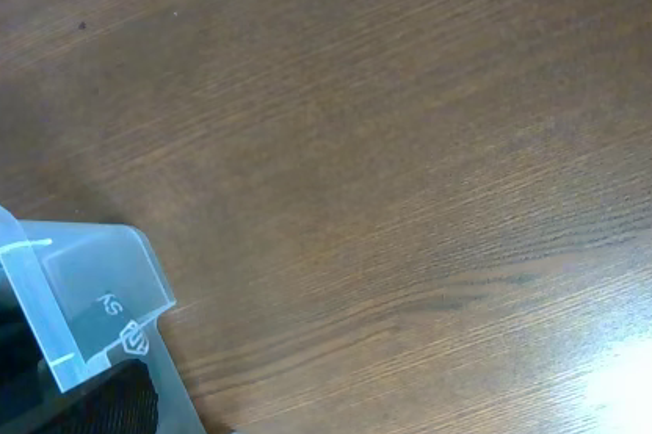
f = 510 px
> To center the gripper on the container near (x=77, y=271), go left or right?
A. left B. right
A. left
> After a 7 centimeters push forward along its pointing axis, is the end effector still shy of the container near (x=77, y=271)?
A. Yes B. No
A. Yes
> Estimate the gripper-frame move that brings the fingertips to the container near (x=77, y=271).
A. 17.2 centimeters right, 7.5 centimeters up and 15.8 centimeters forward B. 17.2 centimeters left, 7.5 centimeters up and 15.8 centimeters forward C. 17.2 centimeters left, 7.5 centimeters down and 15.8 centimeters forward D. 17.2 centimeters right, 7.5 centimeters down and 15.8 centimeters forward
C. 17.2 centimeters left, 7.5 centimeters down and 15.8 centimeters forward
